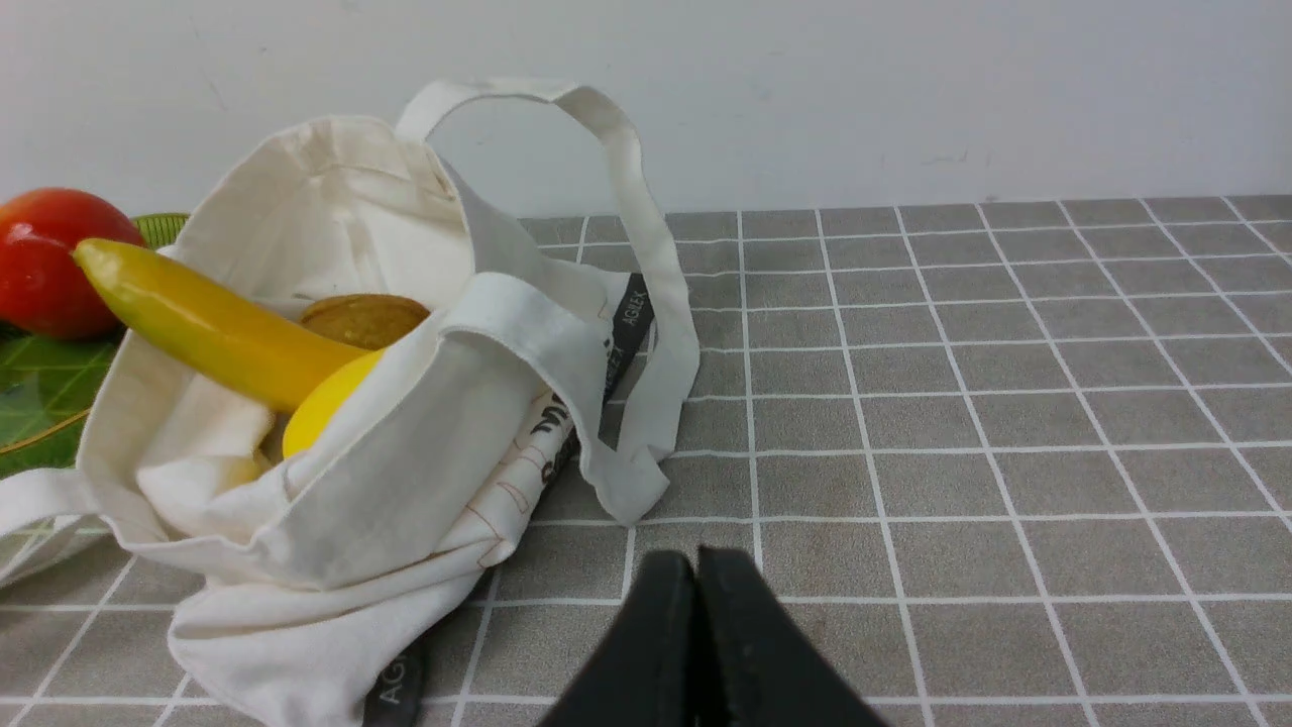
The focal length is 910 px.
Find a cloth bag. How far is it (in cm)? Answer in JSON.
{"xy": [343, 541], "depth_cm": 28.7}
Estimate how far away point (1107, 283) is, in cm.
49.6
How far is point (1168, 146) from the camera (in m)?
0.556
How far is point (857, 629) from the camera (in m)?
0.310
